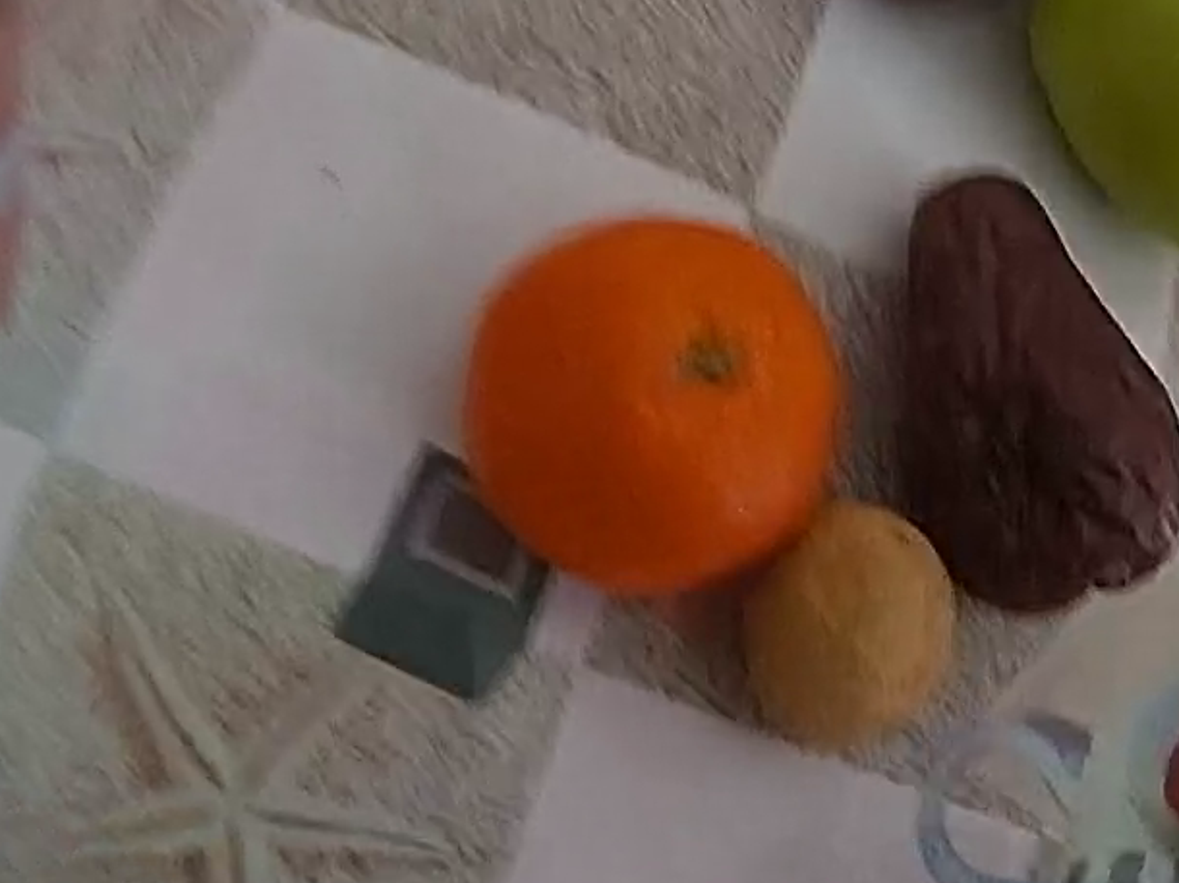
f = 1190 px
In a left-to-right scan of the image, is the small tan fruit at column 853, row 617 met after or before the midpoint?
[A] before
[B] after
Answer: [B] after
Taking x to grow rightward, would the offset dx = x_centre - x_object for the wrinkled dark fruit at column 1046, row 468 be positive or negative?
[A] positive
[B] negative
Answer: [B] negative
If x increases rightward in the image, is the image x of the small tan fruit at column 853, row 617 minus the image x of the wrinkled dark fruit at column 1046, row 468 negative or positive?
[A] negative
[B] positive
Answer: [A] negative
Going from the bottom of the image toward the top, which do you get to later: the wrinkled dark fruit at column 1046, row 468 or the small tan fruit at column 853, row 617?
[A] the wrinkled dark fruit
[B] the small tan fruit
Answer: [A] the wrinkled dark fruit
